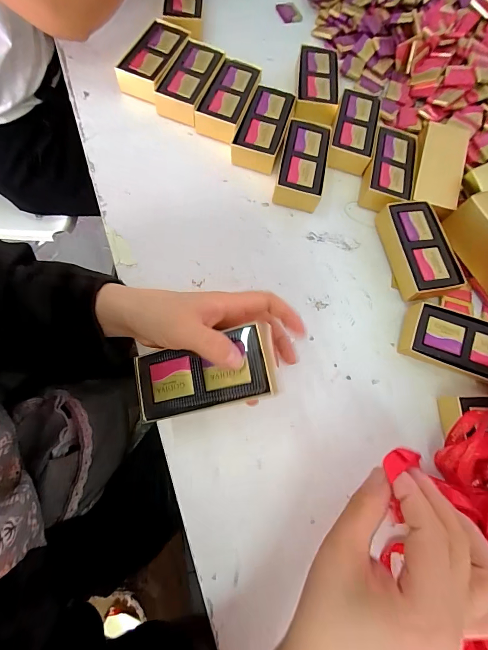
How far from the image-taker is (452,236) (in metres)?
0.40

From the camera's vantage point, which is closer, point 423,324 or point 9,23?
point 423,324

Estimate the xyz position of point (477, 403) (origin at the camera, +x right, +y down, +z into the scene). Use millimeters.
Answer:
(230, 78, 318)

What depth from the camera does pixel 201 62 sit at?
1.410 feet

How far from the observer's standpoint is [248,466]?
304 mm

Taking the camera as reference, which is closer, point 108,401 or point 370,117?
point 108,401

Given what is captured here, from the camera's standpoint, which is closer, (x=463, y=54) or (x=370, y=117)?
(x=370, y=117)

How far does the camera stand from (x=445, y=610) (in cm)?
14.3

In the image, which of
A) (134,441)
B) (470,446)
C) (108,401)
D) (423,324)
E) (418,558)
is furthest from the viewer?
(134,441)

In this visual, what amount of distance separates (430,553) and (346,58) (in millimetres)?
636

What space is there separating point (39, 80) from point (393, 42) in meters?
0.60

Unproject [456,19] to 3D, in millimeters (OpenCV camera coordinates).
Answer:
(338, -486, 513)

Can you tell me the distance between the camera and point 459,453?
0.971 ft

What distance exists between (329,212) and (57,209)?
1.940 feet

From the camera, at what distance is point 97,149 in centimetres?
41.0

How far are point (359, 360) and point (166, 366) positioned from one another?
8.17 inches

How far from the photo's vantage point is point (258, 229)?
1.289 ft

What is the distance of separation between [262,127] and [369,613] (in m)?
0.46

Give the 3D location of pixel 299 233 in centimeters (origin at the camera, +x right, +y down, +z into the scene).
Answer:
(6.9, -11.3, 39.6)

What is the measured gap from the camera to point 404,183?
0.41m

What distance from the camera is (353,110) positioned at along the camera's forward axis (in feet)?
1.40

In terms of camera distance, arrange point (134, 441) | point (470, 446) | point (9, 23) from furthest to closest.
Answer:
point (9, 23) → point (134, 441) → point (470, 446)

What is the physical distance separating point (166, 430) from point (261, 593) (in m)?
0.16
